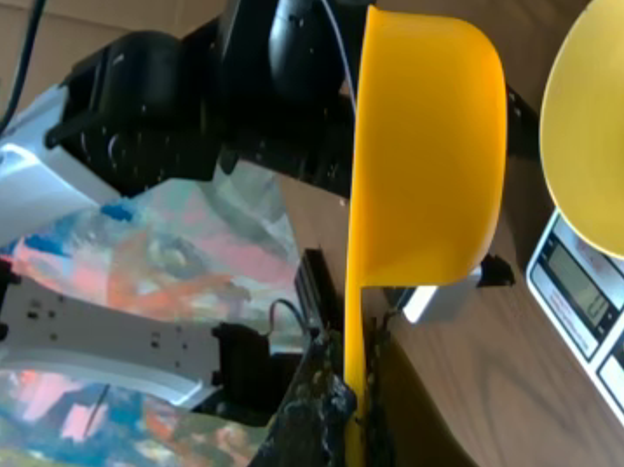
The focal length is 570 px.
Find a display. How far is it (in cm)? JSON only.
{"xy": [588, 297], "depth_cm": 30.8}
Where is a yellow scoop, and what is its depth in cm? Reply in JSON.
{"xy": [433, 112], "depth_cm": 10.5}
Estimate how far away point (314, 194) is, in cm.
82.4
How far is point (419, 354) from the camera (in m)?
0.49
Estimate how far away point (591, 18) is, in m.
0.25
